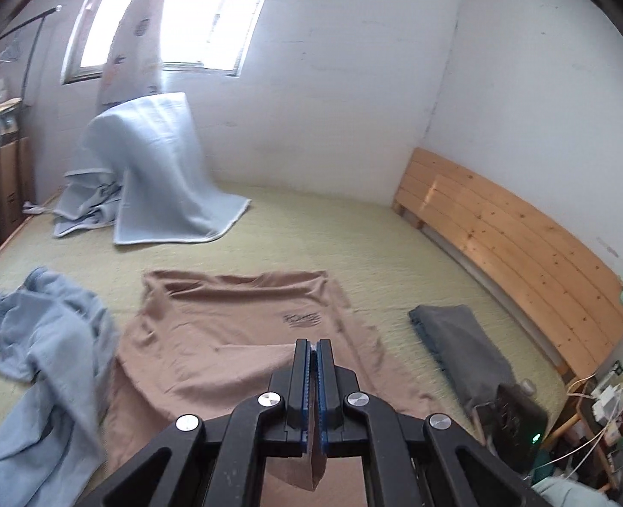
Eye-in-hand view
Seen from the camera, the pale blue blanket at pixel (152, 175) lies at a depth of 72.5 cm.
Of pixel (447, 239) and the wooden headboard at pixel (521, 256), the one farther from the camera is pixel (447, 239).
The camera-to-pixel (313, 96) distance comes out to 115.4 cm.
